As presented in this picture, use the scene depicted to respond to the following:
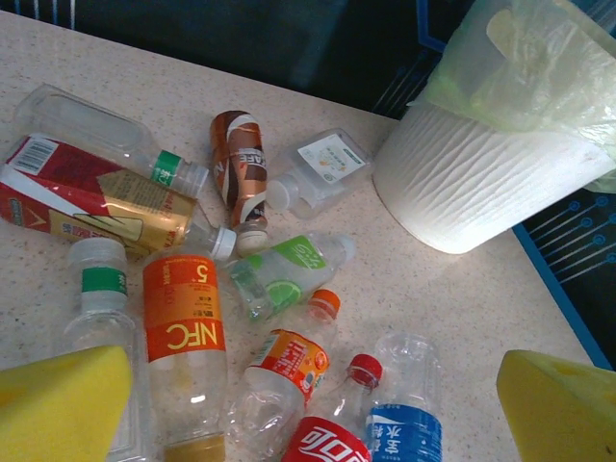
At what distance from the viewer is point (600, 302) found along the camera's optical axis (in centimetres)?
64.2

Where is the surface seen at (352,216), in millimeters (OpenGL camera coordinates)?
(61, 20, -514)

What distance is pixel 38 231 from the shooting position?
1.025ft

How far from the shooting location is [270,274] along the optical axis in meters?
0.326

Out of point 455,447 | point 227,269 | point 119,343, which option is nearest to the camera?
point 119,343

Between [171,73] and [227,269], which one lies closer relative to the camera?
[227,269]

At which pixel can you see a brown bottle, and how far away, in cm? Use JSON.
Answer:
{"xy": [239, 164], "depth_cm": 39.3}

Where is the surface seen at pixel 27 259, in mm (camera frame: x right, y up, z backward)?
(-224, -23, -296)

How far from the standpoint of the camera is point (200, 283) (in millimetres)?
290

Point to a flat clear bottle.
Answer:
(323, 164)

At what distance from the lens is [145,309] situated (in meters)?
0.279

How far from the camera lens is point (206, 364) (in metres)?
0.265

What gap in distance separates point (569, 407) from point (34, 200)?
0.326 meters

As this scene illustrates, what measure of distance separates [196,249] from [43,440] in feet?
0.816

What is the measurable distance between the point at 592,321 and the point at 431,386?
48.0cm

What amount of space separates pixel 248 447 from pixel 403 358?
17.3 centimetres

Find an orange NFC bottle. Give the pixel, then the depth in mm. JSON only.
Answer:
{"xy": [182, 327], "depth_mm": 266}

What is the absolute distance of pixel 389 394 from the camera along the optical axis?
338 millimetres

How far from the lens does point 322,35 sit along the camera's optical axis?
0.573m

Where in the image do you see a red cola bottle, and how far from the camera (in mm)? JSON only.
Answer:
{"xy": [328, 444], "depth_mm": 267}

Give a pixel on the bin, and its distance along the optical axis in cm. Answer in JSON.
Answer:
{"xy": [472, 184], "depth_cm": 46.0}

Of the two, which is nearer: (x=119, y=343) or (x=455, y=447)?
(x=119, y=343)

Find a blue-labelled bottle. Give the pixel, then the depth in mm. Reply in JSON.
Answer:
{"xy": [404, 423], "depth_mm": 305}
